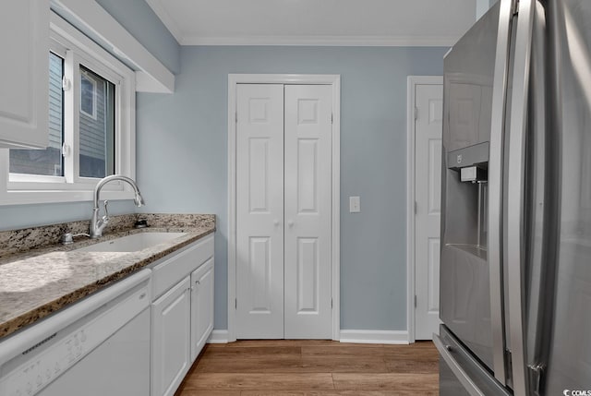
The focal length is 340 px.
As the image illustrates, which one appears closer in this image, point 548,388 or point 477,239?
point 548,388

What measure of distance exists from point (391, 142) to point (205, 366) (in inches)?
86.3

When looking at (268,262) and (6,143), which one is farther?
(268,262)

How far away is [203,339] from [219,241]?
75 cm

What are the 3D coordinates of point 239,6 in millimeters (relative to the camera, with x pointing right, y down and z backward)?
(-382, -1305, -2346)

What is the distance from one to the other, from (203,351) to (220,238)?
87cm

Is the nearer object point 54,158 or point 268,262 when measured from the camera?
point 54,158

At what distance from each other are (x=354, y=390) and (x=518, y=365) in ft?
5.61

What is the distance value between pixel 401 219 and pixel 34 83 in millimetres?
2463

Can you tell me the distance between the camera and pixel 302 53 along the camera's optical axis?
9.23ft

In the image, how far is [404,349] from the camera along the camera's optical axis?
2699mm

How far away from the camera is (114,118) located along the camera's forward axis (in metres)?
2.69

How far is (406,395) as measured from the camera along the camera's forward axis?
2.09 meters

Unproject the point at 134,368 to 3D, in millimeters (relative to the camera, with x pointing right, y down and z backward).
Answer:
(-648, 687, -1382)

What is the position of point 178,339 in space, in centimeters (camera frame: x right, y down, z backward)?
(-66, 80, -194)

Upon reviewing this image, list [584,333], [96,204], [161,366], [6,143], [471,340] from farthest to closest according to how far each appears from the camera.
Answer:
[96,204]
[161,366]
[6,143]
[471,340]
[584,333]

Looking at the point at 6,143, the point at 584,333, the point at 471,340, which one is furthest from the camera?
the point at 6,143

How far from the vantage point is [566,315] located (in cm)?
60

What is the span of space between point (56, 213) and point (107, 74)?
1.15 metres

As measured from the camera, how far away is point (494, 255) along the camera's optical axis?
737mm

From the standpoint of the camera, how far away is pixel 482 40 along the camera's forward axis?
34.1 inches

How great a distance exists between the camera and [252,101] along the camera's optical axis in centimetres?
282

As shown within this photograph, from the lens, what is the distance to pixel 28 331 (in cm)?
80
